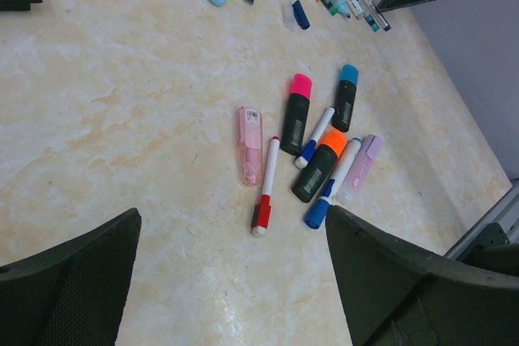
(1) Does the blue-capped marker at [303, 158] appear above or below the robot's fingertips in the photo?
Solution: above
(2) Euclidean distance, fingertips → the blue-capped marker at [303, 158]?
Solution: 8.2 in
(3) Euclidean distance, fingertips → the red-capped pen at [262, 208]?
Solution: 5.9 in
